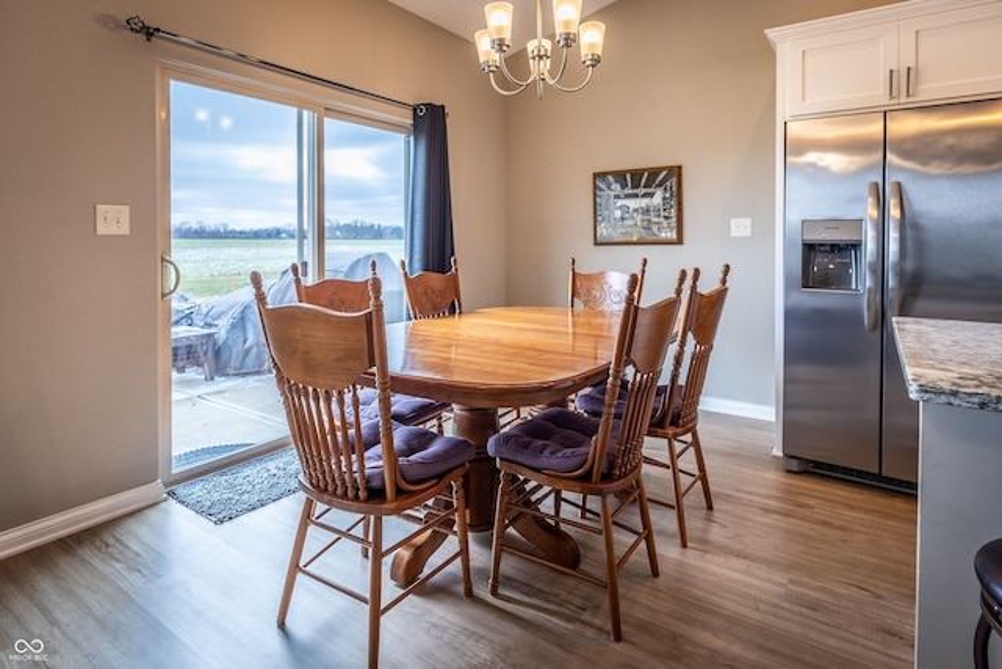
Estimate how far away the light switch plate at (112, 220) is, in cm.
237.1
